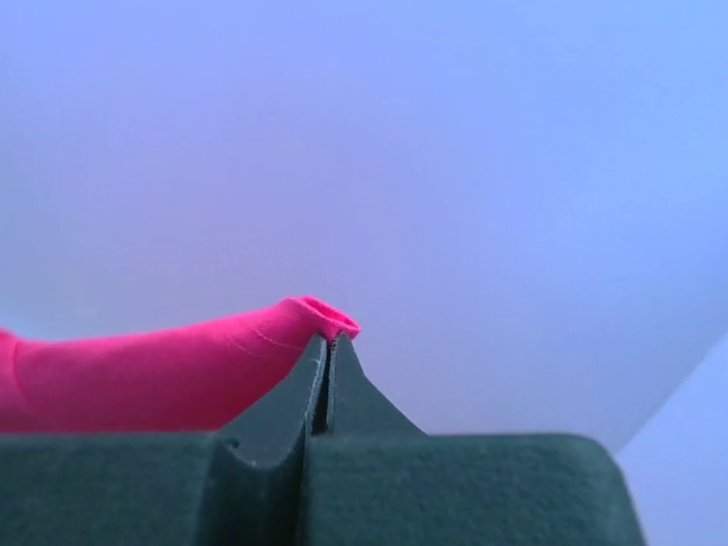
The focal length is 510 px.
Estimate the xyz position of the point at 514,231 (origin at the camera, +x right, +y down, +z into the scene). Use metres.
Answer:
(0.177, -0.048, 0.610)

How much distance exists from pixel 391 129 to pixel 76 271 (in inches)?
21.48

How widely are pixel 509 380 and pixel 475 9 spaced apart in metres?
0.448

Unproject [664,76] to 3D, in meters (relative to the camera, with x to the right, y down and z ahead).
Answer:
(0.299, -0.196, 0.514)

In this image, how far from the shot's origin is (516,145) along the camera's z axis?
57.6 centimetres

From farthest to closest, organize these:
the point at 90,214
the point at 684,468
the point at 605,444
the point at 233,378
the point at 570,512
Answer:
1. the point at 90,214
2. the point at 605,444
3. the point at 684,468
4. the point at 233,378
5. the point at 570,512

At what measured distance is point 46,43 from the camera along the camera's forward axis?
673mm

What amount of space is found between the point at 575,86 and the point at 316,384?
53.5 centimetres

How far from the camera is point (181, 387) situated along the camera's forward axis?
0.160 meters

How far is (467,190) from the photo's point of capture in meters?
0.607

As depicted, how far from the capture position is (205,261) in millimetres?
731

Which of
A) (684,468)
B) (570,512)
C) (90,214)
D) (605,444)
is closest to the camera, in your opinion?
(570,512)

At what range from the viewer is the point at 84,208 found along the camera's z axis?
0.748 m

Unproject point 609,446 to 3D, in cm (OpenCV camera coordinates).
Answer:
(32.5, 22.9, 67.9)

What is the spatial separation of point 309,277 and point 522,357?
299 mm

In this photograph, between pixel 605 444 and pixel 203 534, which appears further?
pixel 605 444

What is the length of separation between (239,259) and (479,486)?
70.9cm

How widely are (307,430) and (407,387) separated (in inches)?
25.89

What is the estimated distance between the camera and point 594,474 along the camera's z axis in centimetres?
3.2

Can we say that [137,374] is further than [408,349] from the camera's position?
No

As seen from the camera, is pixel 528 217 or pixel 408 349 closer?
pixel 528 217

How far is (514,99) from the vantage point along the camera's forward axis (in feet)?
1.833

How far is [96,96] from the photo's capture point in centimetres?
68.2
